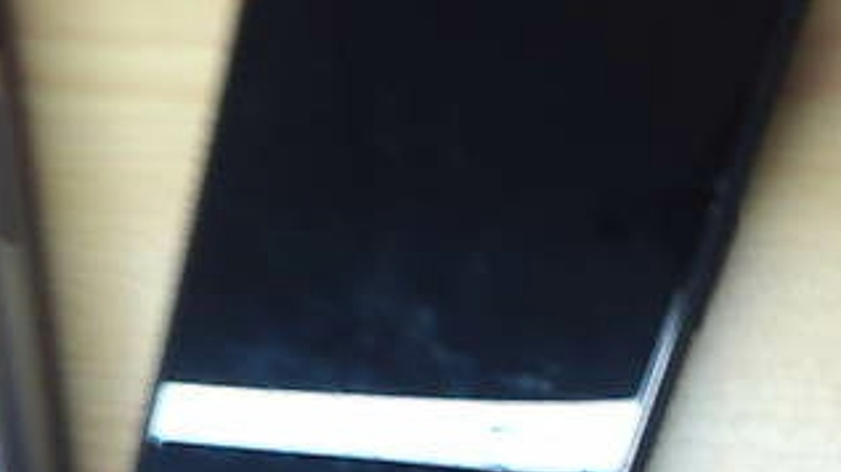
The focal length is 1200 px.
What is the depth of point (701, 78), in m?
0.162
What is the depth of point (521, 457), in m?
0.180
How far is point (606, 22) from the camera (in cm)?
16.6
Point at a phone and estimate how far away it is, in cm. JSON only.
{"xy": [478, 258], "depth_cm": 17.8}
